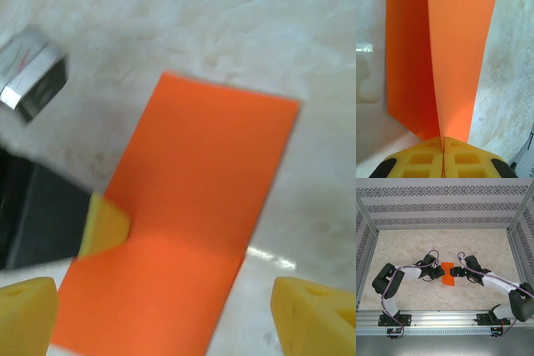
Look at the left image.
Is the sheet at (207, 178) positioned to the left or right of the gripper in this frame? My answer: right.
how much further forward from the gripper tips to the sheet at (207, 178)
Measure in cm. 10.7 centimetres or so.
